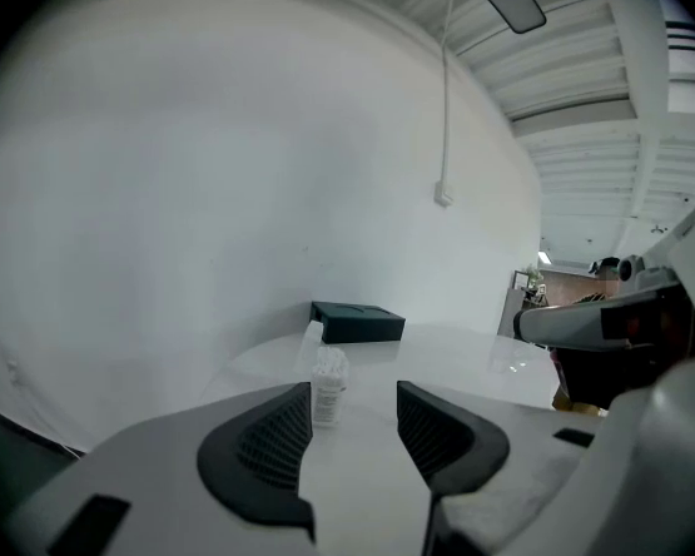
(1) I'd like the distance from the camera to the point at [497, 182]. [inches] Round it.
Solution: About 37 inches from the camera.
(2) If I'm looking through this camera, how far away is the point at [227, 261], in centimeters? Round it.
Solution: Looks like 44 centimeters.
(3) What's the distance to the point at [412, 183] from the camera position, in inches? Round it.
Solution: I'd say 26 inches.
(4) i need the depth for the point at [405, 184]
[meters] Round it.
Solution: That's 0.64 meters.
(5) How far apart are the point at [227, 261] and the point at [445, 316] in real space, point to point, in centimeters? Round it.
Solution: About 90 centimeters.
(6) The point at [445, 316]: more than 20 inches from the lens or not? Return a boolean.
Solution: True
